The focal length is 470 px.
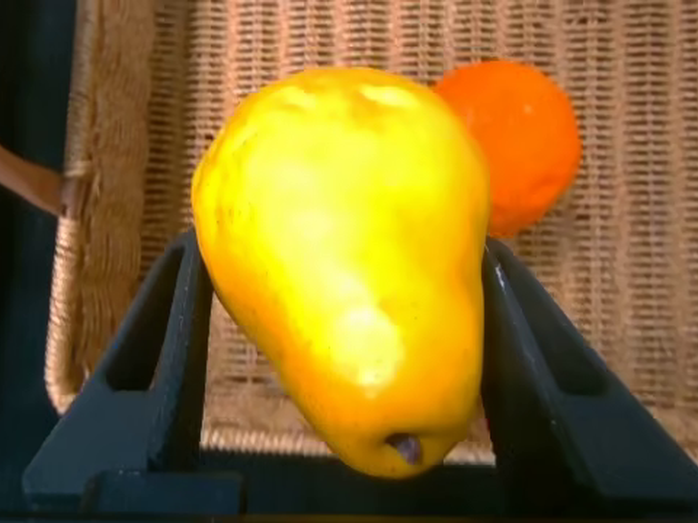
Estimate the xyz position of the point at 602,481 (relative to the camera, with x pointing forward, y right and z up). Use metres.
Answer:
(0.076, 0.039, -0.034)

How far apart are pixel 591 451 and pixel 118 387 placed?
84 millimetres

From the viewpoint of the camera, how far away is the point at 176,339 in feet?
0.301

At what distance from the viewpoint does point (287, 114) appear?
97 millimetres

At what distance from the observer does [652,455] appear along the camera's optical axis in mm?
80

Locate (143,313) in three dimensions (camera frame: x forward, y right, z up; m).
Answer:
(0.098, -0.045, -0.011)

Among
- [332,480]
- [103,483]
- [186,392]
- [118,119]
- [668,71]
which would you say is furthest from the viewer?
[668,71]

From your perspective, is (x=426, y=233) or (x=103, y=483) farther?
(x=426, y=233)

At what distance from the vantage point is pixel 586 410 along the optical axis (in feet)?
0.287

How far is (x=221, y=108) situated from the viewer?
0.824 feet

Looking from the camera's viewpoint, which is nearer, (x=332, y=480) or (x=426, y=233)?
(x=426, y=233)

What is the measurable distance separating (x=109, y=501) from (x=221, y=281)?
1.93 inches

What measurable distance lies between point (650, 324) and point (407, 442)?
207 millimetres

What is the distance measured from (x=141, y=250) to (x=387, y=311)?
0.190 m

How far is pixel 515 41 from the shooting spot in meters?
0.260

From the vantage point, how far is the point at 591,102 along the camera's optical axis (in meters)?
0.258

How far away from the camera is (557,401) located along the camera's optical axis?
89 mm

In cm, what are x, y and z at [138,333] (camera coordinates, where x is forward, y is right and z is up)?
(9.4, -4.4, -1.5)

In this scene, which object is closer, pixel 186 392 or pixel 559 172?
pixel 186 392

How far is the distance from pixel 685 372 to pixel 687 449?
0.064 m

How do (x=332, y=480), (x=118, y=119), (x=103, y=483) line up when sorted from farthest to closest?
1. (x=332, y=480)
2. (x=118, y=119)
3. (x=103, y=483)

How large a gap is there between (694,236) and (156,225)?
27.4 centimetres

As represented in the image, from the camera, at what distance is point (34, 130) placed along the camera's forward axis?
24.8 centimetres
